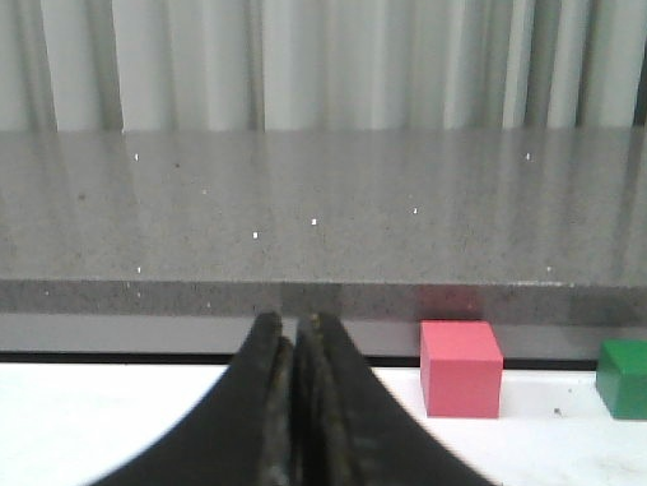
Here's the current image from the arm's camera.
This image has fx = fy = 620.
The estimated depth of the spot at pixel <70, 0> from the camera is 111 centimetres.
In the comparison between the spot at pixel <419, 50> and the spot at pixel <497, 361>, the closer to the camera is the spot at pixel <497, 361>.
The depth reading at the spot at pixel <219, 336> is 61 centimetres.
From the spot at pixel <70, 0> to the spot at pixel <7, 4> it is 13 centimetres.
